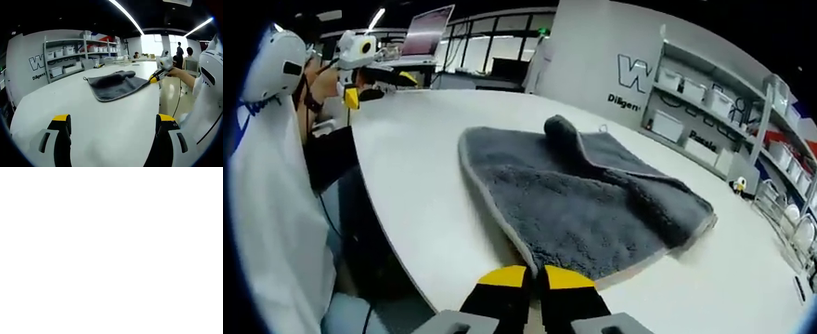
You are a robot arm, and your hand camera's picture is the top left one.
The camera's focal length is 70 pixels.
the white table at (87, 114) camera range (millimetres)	212
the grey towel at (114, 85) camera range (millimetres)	400
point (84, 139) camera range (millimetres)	122
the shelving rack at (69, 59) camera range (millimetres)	2455
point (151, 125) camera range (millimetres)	142
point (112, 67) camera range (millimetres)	1188
